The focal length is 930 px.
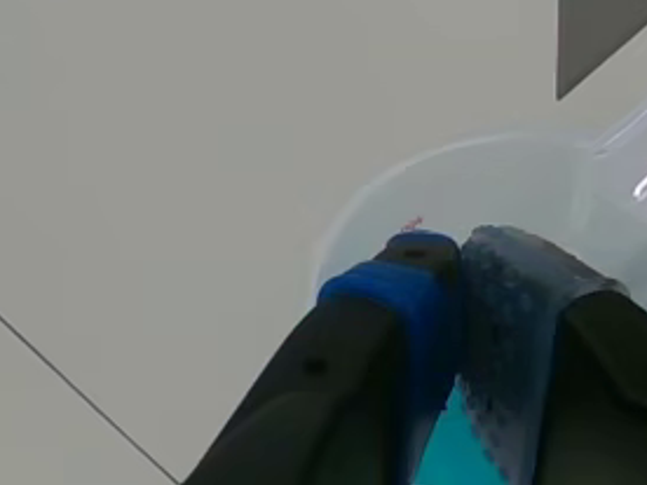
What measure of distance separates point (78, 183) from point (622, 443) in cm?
28.1

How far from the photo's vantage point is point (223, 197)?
32.4 centimetres

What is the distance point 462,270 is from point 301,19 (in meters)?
0.254

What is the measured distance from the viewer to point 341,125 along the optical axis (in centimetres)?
33.1

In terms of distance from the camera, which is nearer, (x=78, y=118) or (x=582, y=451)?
(x=582, y=451)

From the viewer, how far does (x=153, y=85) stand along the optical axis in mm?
357

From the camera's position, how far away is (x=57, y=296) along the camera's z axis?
31.6 centimetres

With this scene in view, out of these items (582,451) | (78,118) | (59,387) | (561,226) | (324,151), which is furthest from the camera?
(78,118)

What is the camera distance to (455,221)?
0.233 m

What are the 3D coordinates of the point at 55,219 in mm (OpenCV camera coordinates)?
(-95, -8, 333)

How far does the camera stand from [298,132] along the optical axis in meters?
0.333

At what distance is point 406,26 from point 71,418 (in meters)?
0.185

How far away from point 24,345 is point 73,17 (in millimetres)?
148

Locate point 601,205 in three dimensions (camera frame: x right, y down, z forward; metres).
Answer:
(0.068, -0.009, 0.222)

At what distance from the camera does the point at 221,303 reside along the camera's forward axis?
303 millimetres

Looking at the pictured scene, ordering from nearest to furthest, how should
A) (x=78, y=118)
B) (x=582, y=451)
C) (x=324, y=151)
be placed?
1. (x=582, y=451)
2. (x=324, y=151)
3. (x=78, y=118)

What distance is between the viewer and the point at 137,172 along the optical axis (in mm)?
337

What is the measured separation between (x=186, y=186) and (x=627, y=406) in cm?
25.9

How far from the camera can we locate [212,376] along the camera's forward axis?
29.0 cm

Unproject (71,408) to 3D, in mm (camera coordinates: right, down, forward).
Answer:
(-78, 52, 293)

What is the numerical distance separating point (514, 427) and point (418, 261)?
2.5cm

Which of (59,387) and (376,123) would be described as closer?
(59,387)
